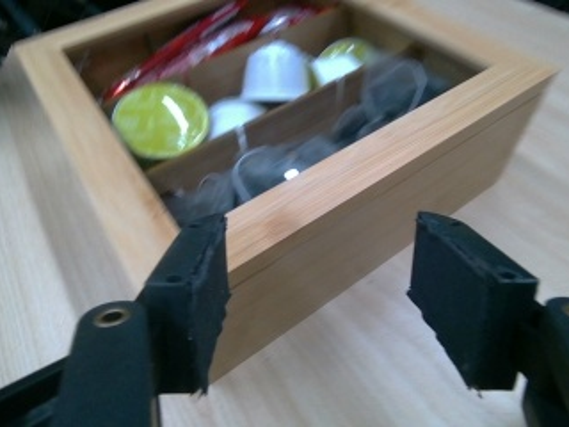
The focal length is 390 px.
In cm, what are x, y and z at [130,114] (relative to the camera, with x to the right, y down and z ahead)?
(-8.7, -5.6, 21.9)

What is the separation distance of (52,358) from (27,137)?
0.208 meters

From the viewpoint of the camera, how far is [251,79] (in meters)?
0.246

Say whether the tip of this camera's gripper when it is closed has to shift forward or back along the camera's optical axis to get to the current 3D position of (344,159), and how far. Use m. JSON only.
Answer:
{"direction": "forward", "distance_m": 0.058}

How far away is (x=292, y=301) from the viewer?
190mm

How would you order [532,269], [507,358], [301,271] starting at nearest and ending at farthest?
[507,358] → [301,271] → [532,269]

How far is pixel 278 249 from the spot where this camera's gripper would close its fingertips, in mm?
41

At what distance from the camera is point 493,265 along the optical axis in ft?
0.237

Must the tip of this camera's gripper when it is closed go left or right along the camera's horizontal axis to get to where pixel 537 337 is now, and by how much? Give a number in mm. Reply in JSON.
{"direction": "right", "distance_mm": 34}

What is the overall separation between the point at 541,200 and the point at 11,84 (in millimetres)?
473

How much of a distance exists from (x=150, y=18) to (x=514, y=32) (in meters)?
0.344

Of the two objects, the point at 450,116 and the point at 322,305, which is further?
the point at 322,305

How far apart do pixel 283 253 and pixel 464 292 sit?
0.281 ft

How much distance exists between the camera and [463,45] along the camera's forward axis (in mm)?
227

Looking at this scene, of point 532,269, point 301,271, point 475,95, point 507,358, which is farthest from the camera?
point 532,269

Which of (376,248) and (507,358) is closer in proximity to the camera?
(507,358)

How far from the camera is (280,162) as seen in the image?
0.182 m

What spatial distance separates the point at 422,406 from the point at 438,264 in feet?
0.430

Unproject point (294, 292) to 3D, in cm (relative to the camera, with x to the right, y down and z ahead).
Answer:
(0.5, 3.8, 18.4)

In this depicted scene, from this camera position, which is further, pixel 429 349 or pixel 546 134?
pixel 546 134

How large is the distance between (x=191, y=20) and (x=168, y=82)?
80mm

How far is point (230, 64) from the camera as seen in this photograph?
25.6 cm

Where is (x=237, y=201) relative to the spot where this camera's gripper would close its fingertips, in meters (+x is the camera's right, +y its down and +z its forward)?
(-0.032, -0.012, 0.070)

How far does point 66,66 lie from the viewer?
238mm

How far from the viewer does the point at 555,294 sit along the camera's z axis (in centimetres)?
21.5

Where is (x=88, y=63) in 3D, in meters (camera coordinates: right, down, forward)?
(-0.137, -0.105, 0.268)

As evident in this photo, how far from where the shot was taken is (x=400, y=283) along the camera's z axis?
22.4 centimetres
